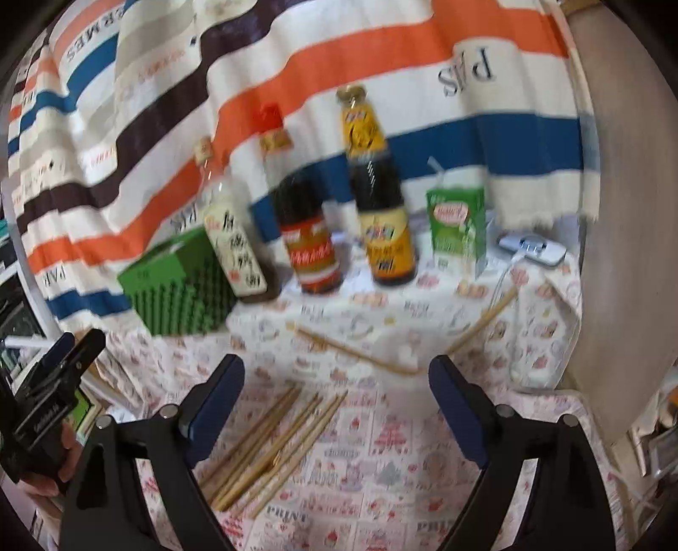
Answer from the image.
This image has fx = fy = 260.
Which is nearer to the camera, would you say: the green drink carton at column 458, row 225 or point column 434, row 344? green drink carton at column 458, row 225
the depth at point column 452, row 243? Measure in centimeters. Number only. 29
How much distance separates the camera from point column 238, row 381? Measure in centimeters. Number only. 10
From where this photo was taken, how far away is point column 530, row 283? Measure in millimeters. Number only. 265
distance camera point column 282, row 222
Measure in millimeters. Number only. 313
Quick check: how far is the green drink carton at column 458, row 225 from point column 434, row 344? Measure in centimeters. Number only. 16
